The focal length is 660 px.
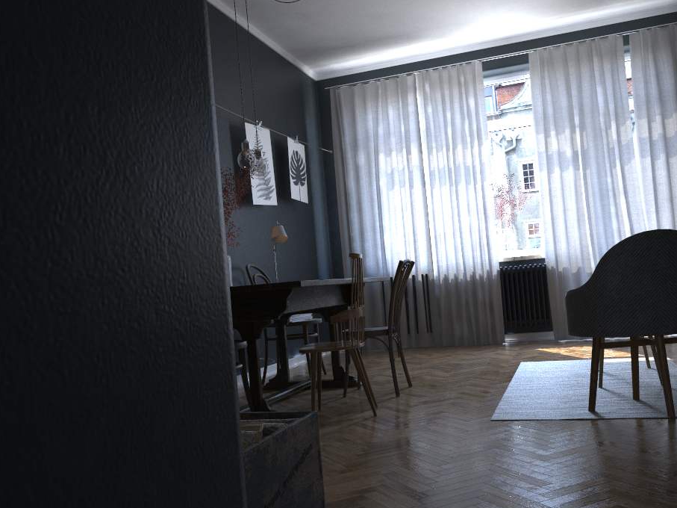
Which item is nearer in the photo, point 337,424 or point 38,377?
point 38,377

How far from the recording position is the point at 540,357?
5.15 meters

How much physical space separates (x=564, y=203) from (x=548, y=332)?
1259 millimetres

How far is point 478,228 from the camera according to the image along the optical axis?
648cm

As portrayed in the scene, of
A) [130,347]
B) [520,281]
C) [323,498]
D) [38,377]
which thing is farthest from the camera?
[520,281]

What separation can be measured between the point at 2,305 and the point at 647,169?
6156 millimetres

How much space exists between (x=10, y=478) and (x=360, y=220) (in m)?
6.17

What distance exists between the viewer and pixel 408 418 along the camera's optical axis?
326 centimetres

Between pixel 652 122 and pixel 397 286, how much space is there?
342cm

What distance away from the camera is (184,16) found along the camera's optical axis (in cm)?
128

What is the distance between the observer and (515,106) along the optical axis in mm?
6784

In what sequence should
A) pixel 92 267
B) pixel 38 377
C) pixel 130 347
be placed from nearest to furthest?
pixel 38 377 < pixel 92 267 < pixel 130 347

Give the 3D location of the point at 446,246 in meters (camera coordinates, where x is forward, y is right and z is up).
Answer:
(6.56, 1.07, 0.07)

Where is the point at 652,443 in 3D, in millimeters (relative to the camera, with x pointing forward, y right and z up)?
(2433, 1171, -705)

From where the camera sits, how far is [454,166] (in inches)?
258

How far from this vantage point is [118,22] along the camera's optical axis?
3.54ft

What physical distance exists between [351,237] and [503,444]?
4.50 metres

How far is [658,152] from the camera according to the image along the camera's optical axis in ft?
19.5

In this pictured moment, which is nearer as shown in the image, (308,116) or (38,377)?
(38,377)

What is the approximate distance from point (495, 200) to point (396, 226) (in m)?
1.02

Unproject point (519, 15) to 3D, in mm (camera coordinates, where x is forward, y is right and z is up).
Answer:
(6046, 1646, 2162)

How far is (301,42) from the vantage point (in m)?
6.27

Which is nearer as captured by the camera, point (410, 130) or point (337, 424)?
point (337, 424)
